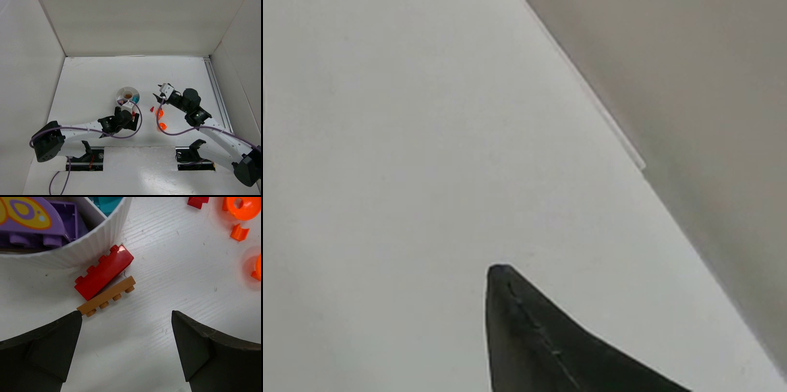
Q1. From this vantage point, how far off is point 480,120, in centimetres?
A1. 55.9 cm

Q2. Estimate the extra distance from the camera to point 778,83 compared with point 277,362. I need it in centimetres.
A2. 21.9 cm

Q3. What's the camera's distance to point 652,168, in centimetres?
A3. 66.9 cm

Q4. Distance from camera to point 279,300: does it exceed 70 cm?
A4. no

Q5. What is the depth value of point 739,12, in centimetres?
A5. 59.3 cm

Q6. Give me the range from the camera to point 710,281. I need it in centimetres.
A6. 63.3 cm

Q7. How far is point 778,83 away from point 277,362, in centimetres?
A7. 41.3 cm

